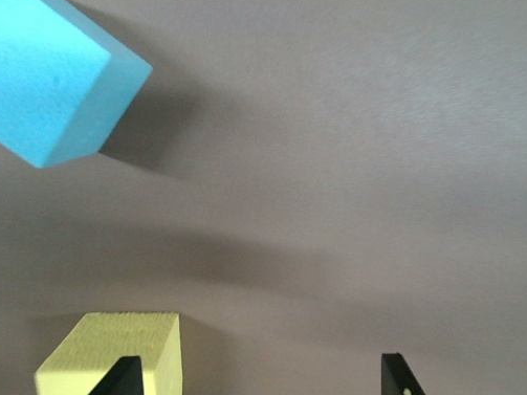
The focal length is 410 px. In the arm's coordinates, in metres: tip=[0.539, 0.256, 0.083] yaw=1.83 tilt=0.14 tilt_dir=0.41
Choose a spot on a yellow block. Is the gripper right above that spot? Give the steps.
Yellow block: pixel (104, 336)
Going straight down, the gripper lands at: (267, 274)
Gap right in the image ~ -0.092 m
Gap up in the image ~ -0.025 m
Image right, in the arm's axes = (cos(yaw), sin(yaw)) = (cos(1.83), sin(1.83)) = (-0.256, 0.967)
Image up, in the arm's axes = (-sin(yaw), cos(yaw)) = (-0.967, -0.256)
Move = gap right * image right + gap up * image up = -0.092 * (-0.256, 0.967) + (-0.025) * (-0.967, -0.256) = (0.048, -0.083) m
Target = tip + move = (0.539, 0.256) + (0.048, -0.083) = (0.587, 0.173) m
Distance to move = sqrt(0.048**2 + (-0.083)**2) = 0.096 m
Lined up (within 0.02 m)? 0.096 >= 0.02, so no
